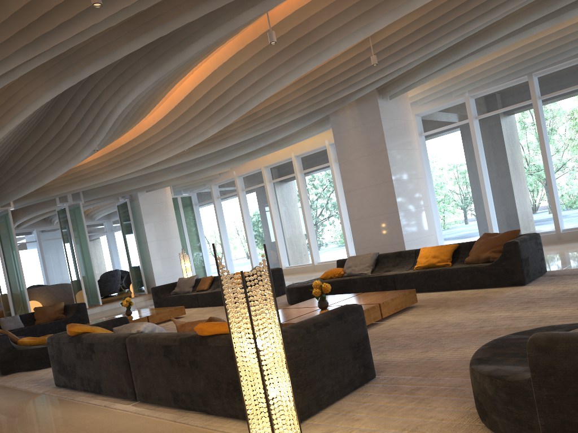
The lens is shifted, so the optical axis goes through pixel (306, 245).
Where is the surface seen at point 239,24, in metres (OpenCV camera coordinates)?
(-0.72, -2.38, 5.40)

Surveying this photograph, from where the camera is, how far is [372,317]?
18.1ft

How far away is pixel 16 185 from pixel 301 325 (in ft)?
39.1

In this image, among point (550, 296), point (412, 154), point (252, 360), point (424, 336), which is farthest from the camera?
point (412, 154)

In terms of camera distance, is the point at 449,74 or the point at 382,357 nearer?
the point at 382,357

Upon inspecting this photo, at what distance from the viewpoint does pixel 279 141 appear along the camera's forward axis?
42.7ft

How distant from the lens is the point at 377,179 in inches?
399

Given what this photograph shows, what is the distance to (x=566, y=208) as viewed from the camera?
1033cm

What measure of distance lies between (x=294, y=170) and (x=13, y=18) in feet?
33.8

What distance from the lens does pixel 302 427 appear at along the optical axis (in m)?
3.03

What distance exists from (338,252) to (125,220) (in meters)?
7.44

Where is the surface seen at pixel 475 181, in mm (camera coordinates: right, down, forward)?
(3897, -1465, 11529)

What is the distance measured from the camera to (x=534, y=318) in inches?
179

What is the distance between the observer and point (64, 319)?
437 inches

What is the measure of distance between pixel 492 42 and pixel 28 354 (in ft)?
27.6

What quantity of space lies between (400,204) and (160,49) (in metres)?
5.56

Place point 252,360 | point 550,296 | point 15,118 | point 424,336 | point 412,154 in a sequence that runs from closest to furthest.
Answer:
point 252,360 → point 424,336 → point 550,296 → point 15,118 → point 412,154

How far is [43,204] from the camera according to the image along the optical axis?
16257 mm

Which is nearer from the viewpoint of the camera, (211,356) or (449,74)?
(211,356)

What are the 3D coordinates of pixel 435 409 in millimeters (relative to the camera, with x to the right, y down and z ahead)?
(751, 953, 2911)

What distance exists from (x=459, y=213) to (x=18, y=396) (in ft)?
31.6

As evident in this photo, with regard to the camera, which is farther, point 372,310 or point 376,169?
point 376,169

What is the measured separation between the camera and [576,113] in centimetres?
996
